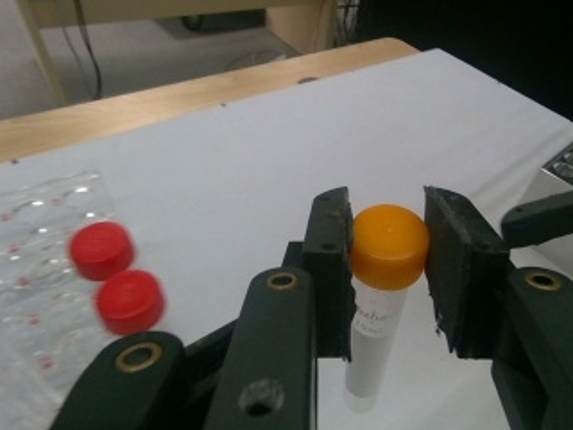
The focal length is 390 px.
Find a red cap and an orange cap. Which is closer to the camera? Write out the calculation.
Red cap: pixel (129, 294), depth ≈ 13.1 cm
Orange cap: pixel (391, 235), depth ≈ 10.0 cm
Compare the depths: 10.0 < 13.1
Closer: orange cap
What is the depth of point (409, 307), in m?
0.294
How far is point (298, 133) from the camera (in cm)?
42.6
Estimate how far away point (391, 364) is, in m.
0.260
